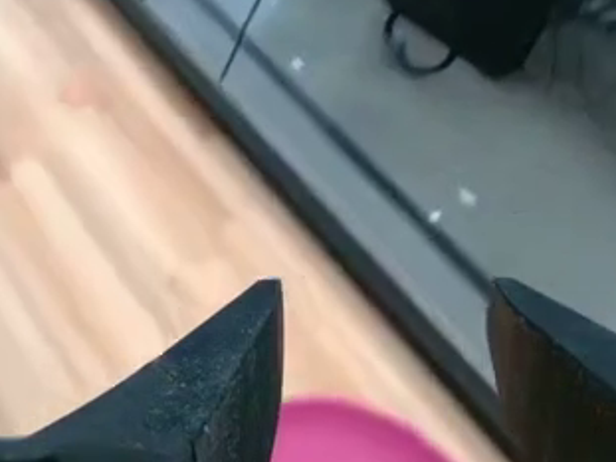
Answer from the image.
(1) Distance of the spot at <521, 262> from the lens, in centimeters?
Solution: Looks like 184.9 cm.
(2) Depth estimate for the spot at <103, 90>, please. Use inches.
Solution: 19.8 in from the camera.
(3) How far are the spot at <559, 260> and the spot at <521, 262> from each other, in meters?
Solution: Approximately 0.146 m.
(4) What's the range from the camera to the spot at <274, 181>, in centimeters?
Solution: It's 48.4 cm away.
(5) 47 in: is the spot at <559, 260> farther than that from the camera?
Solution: Yes
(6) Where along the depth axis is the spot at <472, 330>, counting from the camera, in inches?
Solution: Depth: 63.5 in.
